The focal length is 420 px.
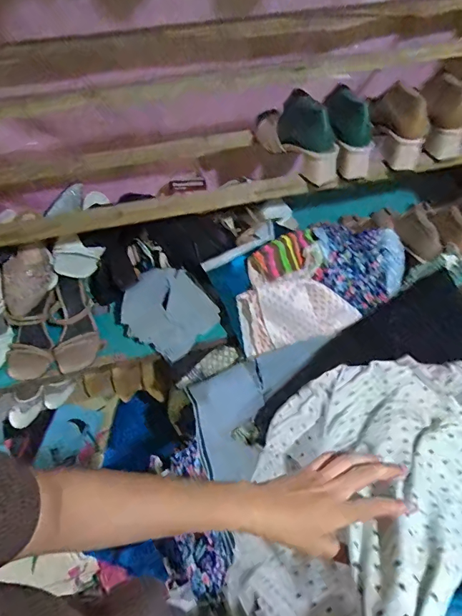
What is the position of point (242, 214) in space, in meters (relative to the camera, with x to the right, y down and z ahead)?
(0.027, -0.212, 0.938)

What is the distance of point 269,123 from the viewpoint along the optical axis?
2.661ft

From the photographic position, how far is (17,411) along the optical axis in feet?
3.633

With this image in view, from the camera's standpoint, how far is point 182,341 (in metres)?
0.833

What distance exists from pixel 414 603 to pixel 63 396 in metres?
1.015

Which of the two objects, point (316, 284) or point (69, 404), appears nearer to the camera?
point (316, 284)

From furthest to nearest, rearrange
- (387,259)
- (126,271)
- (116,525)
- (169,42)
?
(126,271), (387,259), (169,42), (116,525)

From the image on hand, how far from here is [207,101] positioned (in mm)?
862

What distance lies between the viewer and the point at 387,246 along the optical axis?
828 millimetres

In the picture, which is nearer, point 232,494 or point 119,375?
point 232,494

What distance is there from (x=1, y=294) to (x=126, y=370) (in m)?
0.433

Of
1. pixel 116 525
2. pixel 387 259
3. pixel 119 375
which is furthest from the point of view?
pixel 119 375

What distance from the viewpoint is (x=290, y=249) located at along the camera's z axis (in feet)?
2.527

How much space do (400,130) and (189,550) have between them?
945mm

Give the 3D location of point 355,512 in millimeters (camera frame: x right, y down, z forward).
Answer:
(118, 194, 395)

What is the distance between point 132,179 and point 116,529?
820 millimetres

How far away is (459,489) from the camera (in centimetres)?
52.6

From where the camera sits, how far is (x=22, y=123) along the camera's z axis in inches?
29.57

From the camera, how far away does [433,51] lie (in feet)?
2.893

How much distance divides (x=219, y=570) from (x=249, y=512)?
1.906 feet

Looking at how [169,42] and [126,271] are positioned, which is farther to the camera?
[126,271]

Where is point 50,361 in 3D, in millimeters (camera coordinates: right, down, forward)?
(-343, 101, 791)

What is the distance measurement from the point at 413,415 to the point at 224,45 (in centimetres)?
72.2
